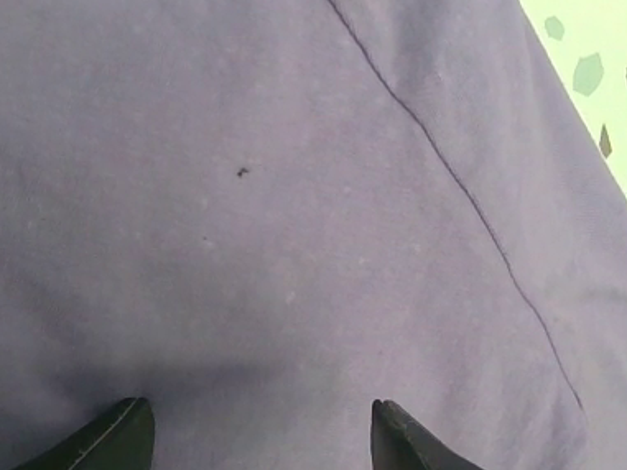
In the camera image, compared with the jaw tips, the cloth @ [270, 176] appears higher.
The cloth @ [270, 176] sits 5.6 centimeters from the gripper's fingertips.
